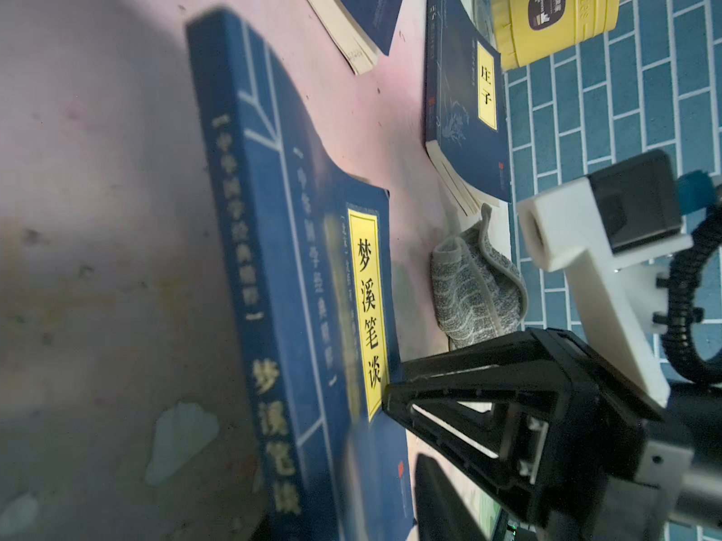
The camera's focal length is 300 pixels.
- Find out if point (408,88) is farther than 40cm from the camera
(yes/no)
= No.
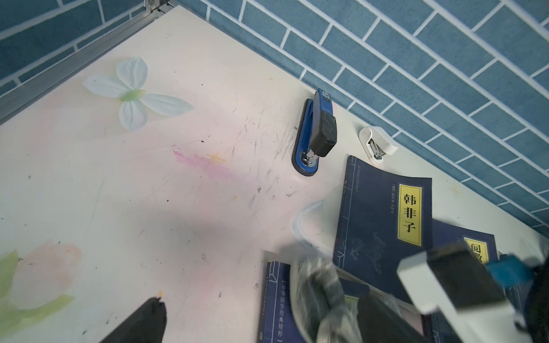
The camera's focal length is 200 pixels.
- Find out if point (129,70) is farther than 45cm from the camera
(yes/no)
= No.
